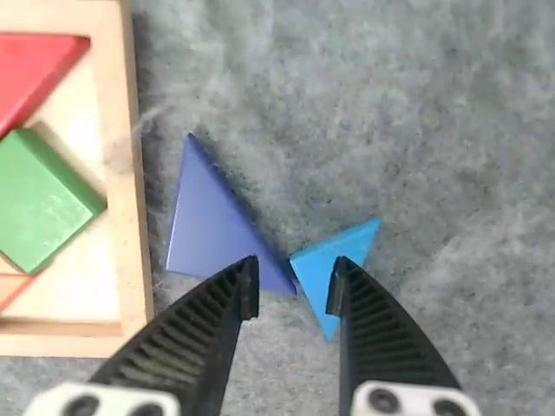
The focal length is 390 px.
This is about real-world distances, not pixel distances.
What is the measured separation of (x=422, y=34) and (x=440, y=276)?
0.09 m

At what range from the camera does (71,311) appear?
151mm

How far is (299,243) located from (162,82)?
0.238 feet

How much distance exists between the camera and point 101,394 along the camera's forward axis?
0.07 m

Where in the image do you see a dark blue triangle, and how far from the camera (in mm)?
(212, 224), 135 mm

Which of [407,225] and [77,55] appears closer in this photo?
[77,55]

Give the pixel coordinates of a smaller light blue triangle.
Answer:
[330,260]

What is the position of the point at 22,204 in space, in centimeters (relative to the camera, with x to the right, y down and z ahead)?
(-8.2, 0.0, 13.0)

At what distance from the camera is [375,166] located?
0.450 feet

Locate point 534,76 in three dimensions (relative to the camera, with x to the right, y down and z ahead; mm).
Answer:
(85, -41, 128)

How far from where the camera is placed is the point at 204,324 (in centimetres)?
9.4

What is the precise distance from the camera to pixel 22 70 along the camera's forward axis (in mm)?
118

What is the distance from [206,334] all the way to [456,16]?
11.8 cm

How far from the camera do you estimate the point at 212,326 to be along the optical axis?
0.09 metres

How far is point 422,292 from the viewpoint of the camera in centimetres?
15.1

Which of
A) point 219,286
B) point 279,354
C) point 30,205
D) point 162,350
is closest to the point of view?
point 162,350

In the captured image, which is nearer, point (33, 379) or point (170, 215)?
point (170, 215)

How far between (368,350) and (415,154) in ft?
0.24

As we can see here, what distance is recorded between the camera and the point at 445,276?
14.9cm
